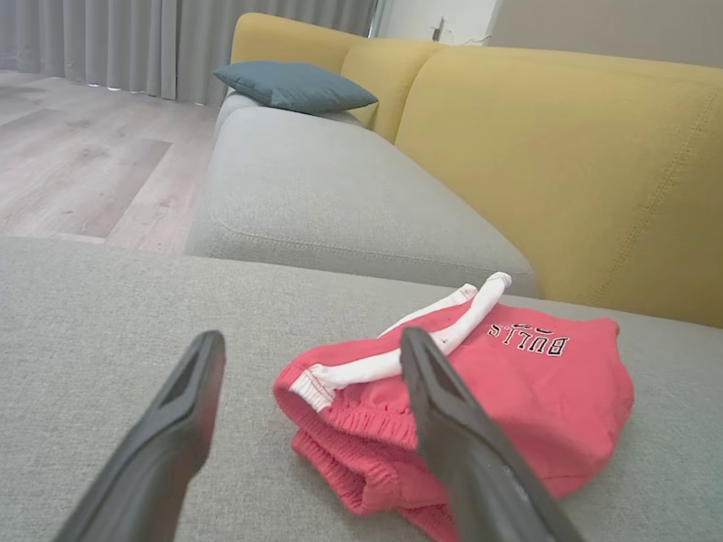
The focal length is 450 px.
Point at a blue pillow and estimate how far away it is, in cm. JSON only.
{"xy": [298, 87], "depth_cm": 159.4}
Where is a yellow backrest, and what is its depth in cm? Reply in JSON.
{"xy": [640, 167], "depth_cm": 61.6}
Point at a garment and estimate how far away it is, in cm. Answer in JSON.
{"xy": [534, 360], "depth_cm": 33.1}
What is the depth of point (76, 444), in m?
0.225
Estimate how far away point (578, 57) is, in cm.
85.0
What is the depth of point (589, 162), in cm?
70.3
